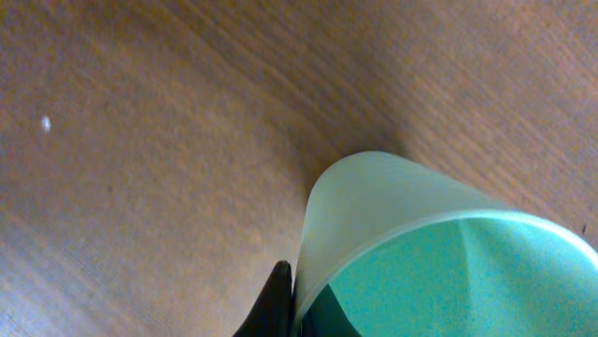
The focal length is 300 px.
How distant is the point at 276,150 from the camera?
0.495ft

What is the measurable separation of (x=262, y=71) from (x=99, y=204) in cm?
10.4

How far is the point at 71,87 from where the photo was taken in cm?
14.2

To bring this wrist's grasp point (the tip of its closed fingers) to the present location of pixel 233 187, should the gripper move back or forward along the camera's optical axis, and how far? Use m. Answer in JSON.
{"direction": "forward", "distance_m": 0.057}

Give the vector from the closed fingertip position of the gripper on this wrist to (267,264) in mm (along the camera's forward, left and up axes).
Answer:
(62, 16, -16)

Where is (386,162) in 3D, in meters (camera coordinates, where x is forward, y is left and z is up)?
(0.138, -0.039, 0.003)

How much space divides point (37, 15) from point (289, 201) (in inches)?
5.70

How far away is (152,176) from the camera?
0.489 ft

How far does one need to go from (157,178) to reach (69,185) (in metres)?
0.043

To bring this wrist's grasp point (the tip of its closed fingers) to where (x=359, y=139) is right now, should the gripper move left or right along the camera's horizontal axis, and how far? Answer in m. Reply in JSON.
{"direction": "right", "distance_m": 0.031}

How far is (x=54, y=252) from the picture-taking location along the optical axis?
0.150 meters

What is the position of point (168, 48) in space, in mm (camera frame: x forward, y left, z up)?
(143, 62, 57)

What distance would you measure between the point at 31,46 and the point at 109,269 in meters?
0.112

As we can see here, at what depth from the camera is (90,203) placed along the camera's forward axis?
0.149 m

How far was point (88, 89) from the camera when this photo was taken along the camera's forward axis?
0.143m

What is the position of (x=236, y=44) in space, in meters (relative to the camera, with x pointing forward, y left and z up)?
(0.144, 0.030, 0.060)

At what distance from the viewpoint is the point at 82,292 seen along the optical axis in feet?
0.504

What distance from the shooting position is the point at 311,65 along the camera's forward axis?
0.485ft

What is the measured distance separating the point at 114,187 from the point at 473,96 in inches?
7.31

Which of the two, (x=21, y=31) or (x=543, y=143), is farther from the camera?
(x=543, y=143)

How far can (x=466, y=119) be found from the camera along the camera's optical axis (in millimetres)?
155

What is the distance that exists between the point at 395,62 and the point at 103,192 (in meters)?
0.158

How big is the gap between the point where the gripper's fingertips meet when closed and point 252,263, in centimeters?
6.7
